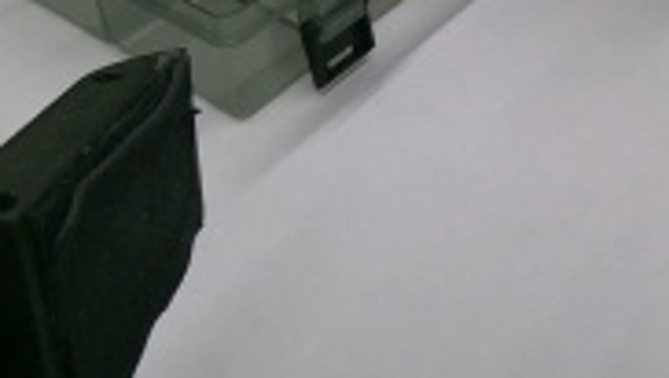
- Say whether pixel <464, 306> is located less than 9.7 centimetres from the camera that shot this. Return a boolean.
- False
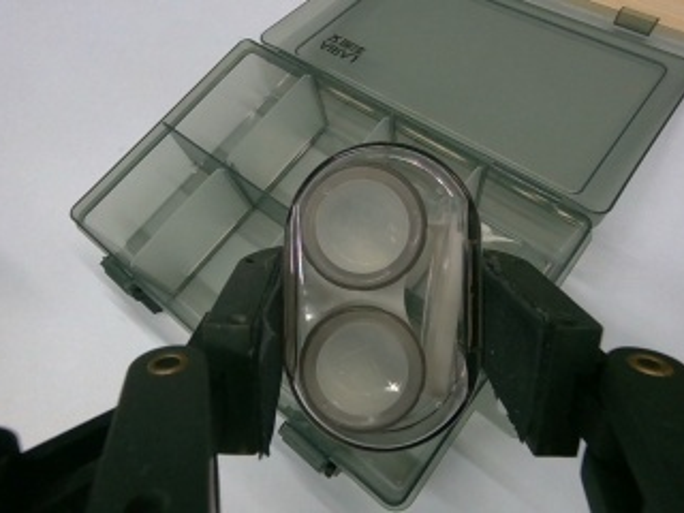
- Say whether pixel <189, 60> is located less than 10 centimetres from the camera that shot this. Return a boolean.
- False
